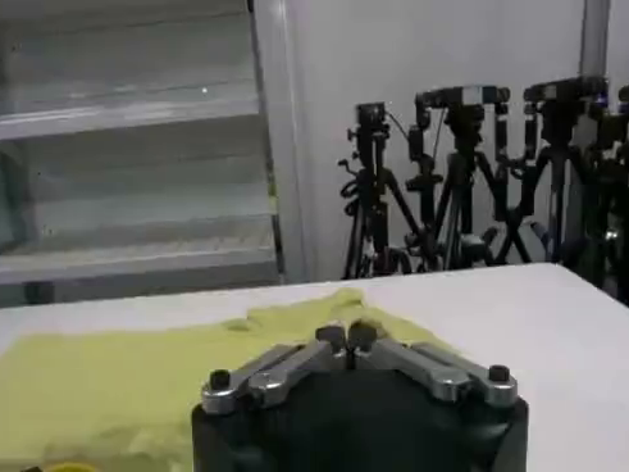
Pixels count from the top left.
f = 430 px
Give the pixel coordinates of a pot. not visible
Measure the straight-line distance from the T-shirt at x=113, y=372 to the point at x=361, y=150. 889 mm
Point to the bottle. no bottle in view
